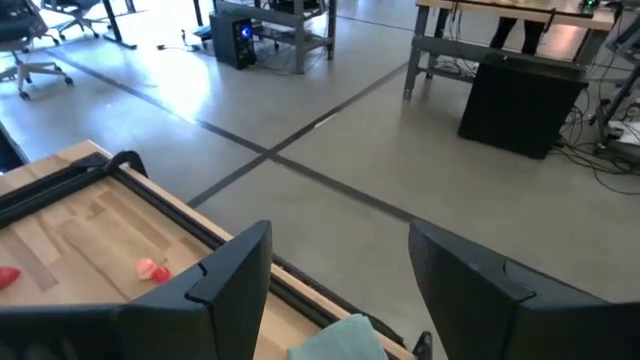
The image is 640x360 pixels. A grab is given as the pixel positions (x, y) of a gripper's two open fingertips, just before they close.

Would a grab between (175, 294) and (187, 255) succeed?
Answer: No

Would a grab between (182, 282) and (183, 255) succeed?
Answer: No

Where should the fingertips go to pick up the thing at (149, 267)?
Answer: [[147, 286], [160, 260]]

